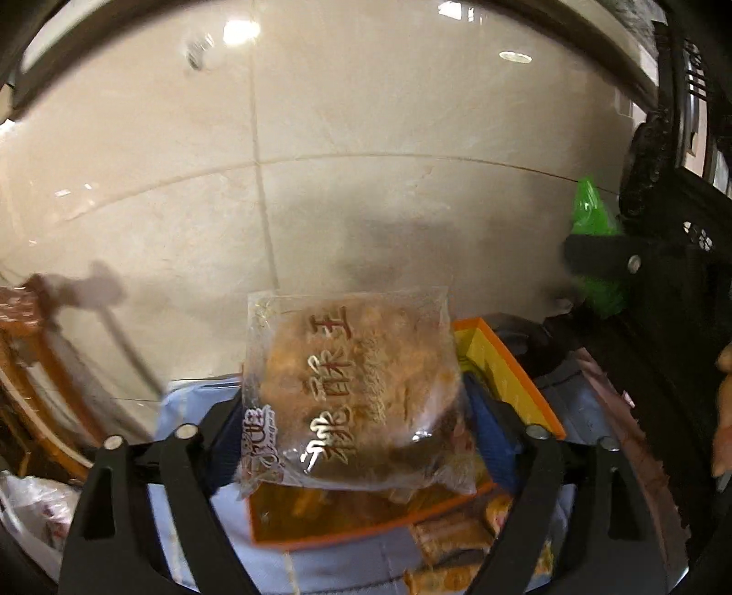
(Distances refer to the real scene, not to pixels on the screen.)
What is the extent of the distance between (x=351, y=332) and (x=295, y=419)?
0.034 meters

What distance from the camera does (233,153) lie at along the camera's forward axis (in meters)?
0.222

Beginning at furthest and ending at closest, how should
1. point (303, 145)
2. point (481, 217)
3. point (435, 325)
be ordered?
point (481, 217)
point (303, 145)
point (435, 325)

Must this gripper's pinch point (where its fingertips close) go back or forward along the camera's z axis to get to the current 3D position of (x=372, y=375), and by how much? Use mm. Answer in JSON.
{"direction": "back", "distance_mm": 43}

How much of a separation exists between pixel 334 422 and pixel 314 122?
0.816ft

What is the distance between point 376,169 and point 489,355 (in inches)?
11.19

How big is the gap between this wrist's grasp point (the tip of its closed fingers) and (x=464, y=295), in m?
0.301

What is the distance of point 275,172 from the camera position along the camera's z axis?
24.4 cm

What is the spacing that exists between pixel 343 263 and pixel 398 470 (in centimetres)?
26.7

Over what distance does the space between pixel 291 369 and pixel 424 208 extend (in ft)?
0.859

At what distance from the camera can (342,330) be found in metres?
0.094

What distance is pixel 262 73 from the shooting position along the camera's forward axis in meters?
0.179

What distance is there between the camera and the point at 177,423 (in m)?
0.341

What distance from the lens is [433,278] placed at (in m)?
0.361

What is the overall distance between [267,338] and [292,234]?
0.216 meters

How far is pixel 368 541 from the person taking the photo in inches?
9.33

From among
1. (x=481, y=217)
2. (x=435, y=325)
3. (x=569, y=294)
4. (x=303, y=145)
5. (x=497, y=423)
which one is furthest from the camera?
(x=569, y=294)

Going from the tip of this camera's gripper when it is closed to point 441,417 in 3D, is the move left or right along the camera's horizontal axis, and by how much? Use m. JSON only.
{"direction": "right", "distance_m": 0.027}

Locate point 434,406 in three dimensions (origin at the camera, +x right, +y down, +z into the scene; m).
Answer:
(0.024, 0.034, 0.085)

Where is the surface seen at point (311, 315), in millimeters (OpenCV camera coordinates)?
(-17, 5, 98)

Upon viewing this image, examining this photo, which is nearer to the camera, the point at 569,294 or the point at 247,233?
the point at 247,233

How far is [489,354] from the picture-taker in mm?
363

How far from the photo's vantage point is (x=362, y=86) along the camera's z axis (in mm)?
204

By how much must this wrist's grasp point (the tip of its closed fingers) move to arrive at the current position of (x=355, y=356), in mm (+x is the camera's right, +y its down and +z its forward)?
(-2, -17, -40)

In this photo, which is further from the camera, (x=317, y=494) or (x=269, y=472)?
(x=317, y=494)

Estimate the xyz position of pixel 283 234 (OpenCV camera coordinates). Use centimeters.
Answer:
(-8.3, -7.2, 28.6)
